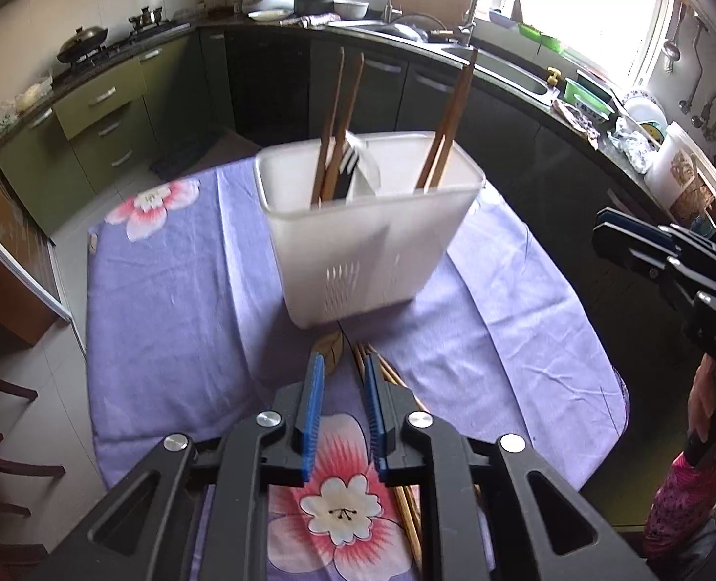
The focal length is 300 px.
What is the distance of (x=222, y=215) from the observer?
34.5cm

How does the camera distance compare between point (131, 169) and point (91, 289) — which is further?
point (131, 169)

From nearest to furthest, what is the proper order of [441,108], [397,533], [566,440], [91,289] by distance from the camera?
[397,533]
[566,440]
[91,289]
[441,108]

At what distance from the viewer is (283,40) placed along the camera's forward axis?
2.752ft

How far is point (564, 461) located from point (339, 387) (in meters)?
0.268

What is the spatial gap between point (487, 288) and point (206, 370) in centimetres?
31.7

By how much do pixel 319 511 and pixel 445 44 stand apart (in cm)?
128.4

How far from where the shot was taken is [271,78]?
1.043 meters

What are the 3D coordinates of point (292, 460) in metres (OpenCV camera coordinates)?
(-0.017, 0.045, 0.069)

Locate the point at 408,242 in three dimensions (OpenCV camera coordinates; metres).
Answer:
(0.035, -0.034, 0.207)

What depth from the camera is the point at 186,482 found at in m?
0.054

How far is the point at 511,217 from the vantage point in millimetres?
408

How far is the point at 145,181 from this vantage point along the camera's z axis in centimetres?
137.5

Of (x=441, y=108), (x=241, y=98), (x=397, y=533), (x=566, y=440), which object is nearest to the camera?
(x=397, y=533)

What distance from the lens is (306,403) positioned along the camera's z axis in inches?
3.50

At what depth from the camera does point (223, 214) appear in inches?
13.63

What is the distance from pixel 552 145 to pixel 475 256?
1.743 ft

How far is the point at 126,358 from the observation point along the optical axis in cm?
23.9

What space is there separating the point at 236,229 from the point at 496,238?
339 millimetres

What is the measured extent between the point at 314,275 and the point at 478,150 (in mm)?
772

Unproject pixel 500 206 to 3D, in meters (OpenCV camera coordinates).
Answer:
(0.223, -0.130, 0.417)

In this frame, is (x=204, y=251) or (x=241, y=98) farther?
(x=241, y=98)
